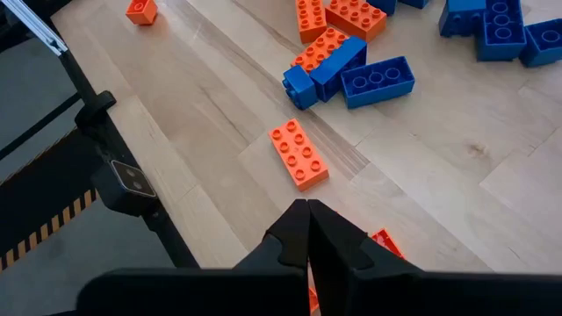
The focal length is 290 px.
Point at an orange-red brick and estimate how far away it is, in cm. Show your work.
Position in the image: (299, 154)
Endpoints: (282, 126), (315, 184)
Apparent size = √((315 - 282)² + (184 - 126)²) = 67 px
Physical size ≈ 6.5 cm
Distance from the camera = focal length × physical size / apparent size = 290 × 6.5 / 67 = 28.1 cm
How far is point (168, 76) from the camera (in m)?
0.370
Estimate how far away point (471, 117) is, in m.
0.261
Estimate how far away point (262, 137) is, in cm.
30.4
